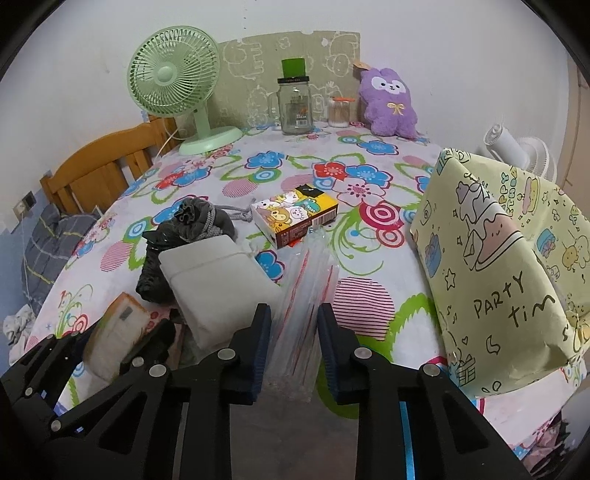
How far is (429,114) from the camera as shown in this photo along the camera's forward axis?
0.508 meters

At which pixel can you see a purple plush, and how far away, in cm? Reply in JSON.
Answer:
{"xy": [391, 100], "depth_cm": 40.7}

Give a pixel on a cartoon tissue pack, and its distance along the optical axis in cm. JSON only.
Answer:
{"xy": [295, 214], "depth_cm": 20.7}

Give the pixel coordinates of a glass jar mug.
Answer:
(293,103)

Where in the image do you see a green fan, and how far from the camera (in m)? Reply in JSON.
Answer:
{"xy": [173, 85], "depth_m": 0.310}

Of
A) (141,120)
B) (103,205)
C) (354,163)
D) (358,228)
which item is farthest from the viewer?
(103,205)

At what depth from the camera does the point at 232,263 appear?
15.7cm

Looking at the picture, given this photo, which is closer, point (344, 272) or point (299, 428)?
point (299, 428)

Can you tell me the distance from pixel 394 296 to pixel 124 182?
3.145ft

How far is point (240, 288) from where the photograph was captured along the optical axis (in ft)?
0.468

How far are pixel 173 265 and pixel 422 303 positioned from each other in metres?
0.188

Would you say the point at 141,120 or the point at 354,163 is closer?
the point at 354,163

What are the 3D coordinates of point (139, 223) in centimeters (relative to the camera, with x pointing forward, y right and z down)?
(27.7, -22.6, -4.4)

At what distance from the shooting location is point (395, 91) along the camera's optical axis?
1.319ft

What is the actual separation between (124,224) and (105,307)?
0.163 m

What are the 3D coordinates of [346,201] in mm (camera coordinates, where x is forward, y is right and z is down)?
(261, 63, -62)

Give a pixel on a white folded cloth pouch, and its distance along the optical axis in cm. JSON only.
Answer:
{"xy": [217, 281], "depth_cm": 14.2}

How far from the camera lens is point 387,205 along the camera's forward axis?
0.815ft

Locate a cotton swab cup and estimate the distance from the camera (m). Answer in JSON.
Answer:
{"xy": [339, 113], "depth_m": 0.482}

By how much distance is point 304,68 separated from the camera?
1.242 feet

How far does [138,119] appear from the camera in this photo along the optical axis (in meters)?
0.522

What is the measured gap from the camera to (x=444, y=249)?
0.131 meters

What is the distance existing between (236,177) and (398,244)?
25.5 cm
